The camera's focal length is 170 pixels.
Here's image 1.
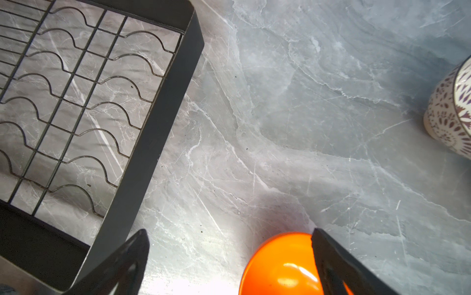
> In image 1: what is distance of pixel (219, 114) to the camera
230 millimeters
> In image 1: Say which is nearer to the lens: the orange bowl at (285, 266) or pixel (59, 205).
the orange bowl at (285, 266)
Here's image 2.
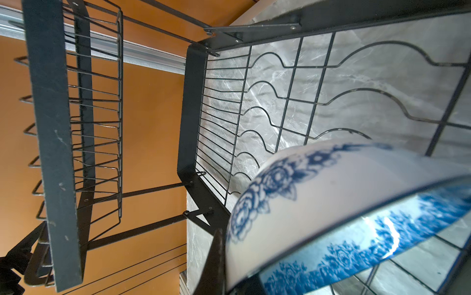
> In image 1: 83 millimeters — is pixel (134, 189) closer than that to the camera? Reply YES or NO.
NO
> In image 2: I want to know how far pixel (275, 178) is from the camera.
69 millimeters
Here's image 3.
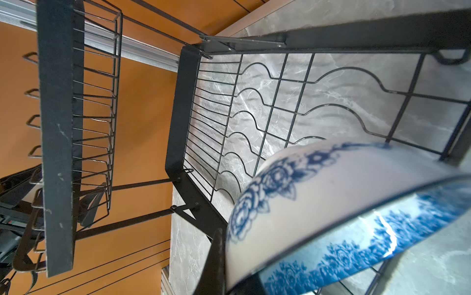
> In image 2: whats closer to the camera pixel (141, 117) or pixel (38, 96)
pixel (38, 96)
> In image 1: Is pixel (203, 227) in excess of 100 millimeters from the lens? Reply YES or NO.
YES
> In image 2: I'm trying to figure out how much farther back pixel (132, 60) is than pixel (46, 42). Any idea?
388 millimeters
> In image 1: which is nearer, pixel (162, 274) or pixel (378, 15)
pixel (162, 274)
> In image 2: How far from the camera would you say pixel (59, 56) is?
110 millimeters
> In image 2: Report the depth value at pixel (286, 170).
68 millimeters
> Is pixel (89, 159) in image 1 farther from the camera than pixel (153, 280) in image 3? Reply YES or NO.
NO
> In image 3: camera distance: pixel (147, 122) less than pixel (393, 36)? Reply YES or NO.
NO
